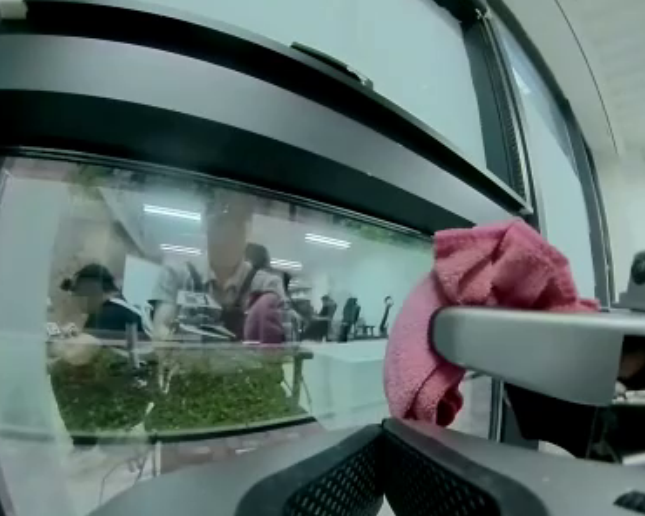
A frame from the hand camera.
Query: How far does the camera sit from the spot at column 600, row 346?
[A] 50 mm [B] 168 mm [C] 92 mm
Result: A
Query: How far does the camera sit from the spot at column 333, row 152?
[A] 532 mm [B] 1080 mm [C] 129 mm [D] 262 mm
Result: D
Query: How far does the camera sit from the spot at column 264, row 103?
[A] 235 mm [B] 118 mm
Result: A
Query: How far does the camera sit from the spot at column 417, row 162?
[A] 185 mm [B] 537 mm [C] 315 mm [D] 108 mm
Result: C
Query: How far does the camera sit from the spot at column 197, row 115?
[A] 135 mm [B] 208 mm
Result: B
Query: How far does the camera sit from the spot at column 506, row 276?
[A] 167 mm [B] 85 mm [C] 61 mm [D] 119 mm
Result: B
